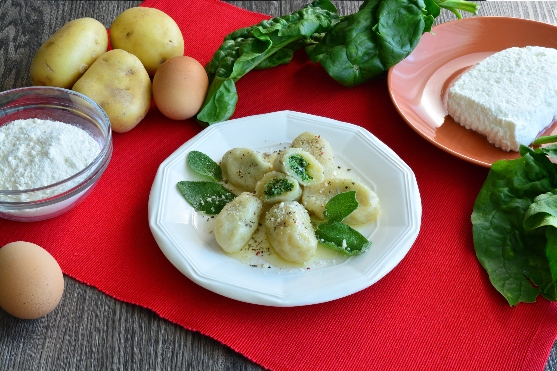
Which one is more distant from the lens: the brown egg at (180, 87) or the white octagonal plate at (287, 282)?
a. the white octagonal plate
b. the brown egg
b.
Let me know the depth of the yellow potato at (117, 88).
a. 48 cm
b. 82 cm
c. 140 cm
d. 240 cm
a.
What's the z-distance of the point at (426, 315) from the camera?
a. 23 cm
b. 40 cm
b.
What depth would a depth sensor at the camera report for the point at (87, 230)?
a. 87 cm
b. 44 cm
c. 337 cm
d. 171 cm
b.
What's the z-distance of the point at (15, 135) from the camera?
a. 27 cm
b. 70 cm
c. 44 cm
c.
